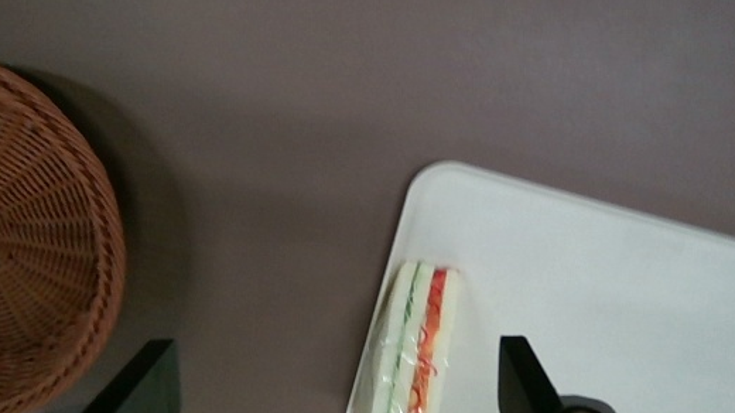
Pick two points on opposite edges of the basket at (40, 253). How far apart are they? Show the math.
Physical size ≈ 24.1 cm
Opposite edges: (39, 92), (39, 405)
Size in the image = 405 − 92 = 313 px
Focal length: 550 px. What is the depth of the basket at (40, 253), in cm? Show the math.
Distance = focal length × physical size ÷ size in the image = 550 × 24.1 ÷ 313 = 42.3 cm
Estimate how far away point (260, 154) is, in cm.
44.2
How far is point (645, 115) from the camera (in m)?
0.429
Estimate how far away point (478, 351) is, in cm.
46.4
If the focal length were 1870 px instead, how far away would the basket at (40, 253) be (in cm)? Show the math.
Distance = focal length × physical size ÷ size in the image = 1870 × 24.1 ÷ 313 = 144.0 cm
